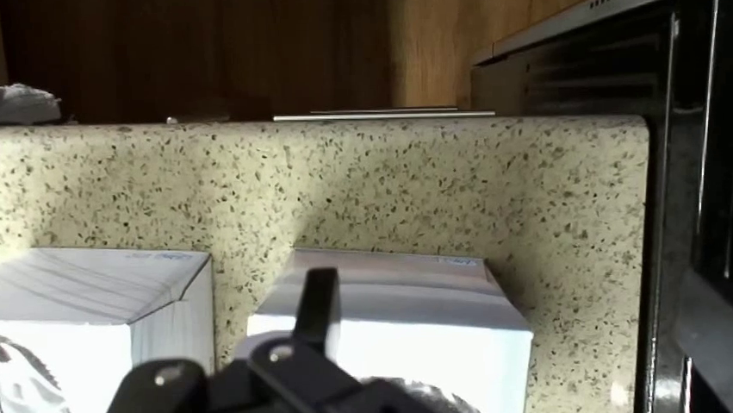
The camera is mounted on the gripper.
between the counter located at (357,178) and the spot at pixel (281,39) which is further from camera The spot at pixel (281,39).
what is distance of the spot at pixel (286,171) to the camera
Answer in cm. 38.3cm.
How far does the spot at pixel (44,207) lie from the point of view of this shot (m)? 0.391m.
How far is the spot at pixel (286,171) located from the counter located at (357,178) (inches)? 1.7in.
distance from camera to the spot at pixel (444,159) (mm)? 379mm.
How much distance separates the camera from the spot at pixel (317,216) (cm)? 38.7cm.
